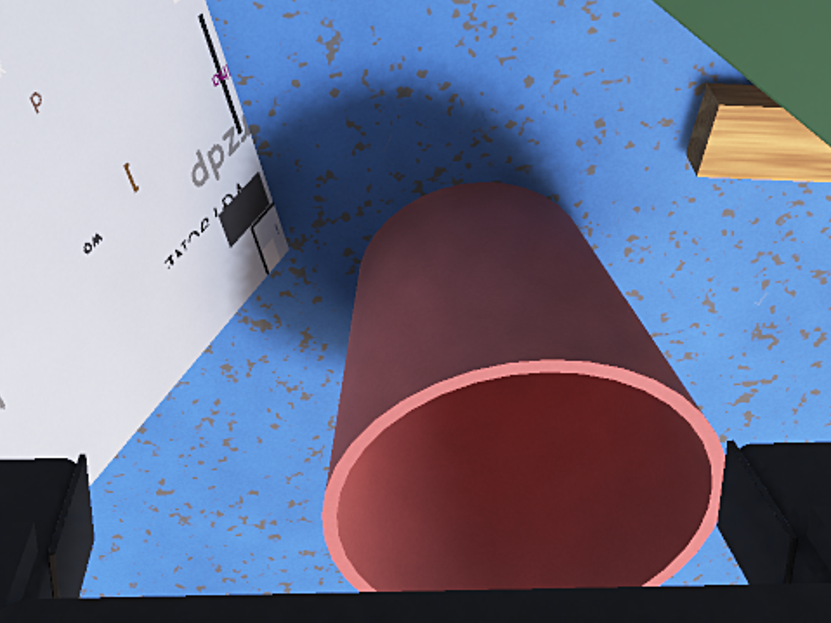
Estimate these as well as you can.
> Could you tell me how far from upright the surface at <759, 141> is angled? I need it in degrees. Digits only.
90
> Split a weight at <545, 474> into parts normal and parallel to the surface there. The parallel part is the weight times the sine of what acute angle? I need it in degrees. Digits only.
80
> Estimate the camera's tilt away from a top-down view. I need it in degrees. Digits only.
40
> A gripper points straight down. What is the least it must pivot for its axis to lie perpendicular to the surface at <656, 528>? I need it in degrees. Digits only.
81
